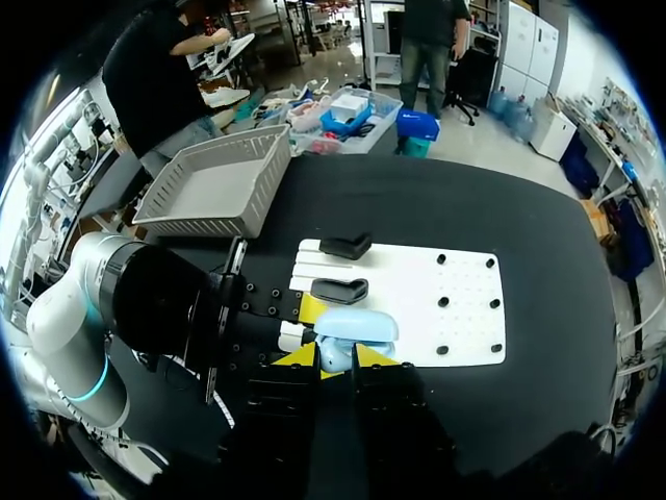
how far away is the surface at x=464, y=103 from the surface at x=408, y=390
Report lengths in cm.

about 295.5 cm

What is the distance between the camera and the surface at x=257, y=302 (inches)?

about 5.6 in

